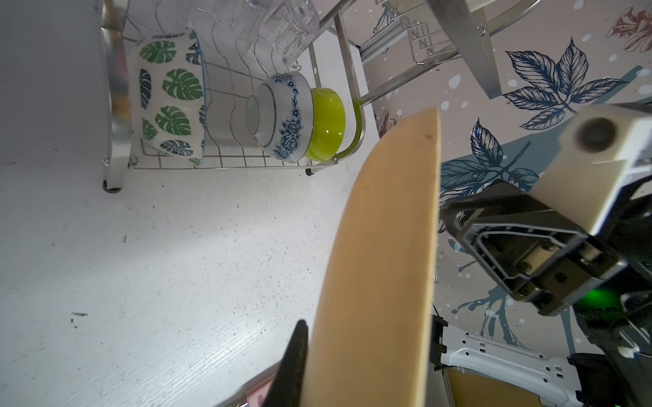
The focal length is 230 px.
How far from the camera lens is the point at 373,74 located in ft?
2.698

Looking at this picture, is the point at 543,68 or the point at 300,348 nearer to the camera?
the point at 300,348

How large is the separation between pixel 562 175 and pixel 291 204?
35.5cm

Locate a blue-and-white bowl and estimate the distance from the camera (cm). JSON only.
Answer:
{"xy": [285, 116], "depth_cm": 27.7}

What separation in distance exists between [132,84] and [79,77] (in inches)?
5.65

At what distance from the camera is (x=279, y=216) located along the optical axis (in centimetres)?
40.5

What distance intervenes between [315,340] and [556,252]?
19.9 centimetres

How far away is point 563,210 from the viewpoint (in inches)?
7.03

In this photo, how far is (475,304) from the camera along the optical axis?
708 millimetres

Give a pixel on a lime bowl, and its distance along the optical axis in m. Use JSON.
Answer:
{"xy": [326, 123], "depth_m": 0.332}

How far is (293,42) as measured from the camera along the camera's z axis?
355 mm

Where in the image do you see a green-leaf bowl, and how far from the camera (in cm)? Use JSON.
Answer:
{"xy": [169, 98], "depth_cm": 18.2}

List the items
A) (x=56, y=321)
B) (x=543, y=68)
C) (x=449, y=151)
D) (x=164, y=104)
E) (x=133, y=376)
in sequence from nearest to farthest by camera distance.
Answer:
(x=164, y=104) < (x=56, y=321) < (x=133, y=376) < (x=543, y=68) < (x=449, y=151)

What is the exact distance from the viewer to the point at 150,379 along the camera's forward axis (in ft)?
0.814

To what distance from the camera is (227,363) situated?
304 mm

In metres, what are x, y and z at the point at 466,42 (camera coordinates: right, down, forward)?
(0.085, -0.088, 0.138)

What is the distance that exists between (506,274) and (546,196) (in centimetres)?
7.1

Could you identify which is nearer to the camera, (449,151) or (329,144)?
(329,144)

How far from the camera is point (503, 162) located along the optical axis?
2.004 ft

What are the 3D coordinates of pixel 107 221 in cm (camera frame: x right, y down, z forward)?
(-23.3, 2.4, 24.6)
